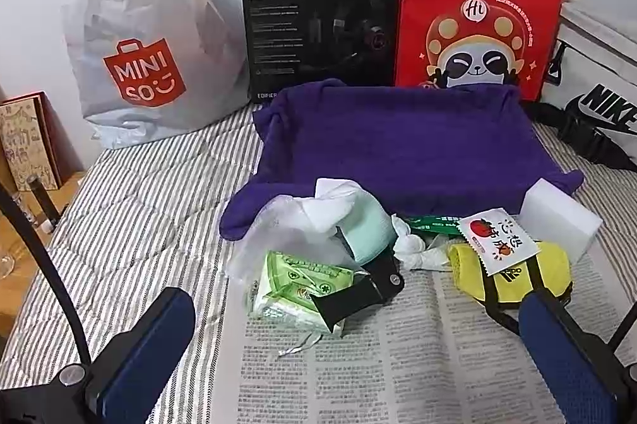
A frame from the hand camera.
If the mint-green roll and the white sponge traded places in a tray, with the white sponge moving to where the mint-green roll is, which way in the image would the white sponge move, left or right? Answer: left
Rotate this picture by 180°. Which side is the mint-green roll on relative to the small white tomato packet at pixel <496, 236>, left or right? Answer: right
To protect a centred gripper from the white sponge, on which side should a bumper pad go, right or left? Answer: right
